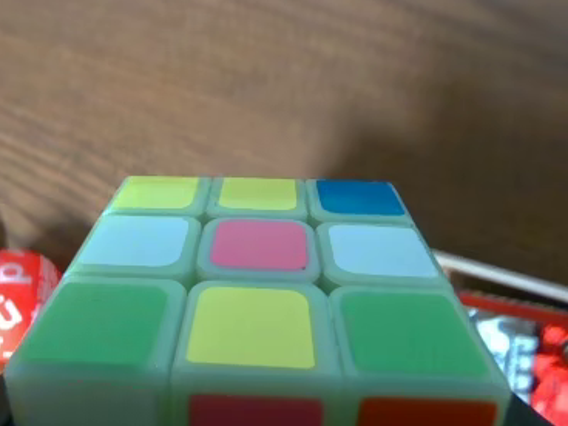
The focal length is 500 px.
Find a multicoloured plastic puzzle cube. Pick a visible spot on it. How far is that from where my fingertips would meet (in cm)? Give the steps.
Where the fingertips would meet: at (250, 361), depth ≈ 9.5 cm
Multicoloured plastic puzzle cube: at (250, 332), depth ≈ 6.4 cm
Forward = object depth − fingertip depth = 6.4 − 9.5 = -3.1 cm
Right of the fingertips ≈ 0.0 cm
Down from the fingertips ≈ -1.5 cm
Straight-line distance = √(forward² + right² + down²) = √((-3.1)² + 0.0² + (-1.5)²) = 3.4 cm
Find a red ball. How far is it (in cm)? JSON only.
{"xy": [3, 286], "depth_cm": 26.7}
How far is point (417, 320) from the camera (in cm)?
6.7
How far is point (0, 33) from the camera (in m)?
0.37
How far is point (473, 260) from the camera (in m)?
0.26
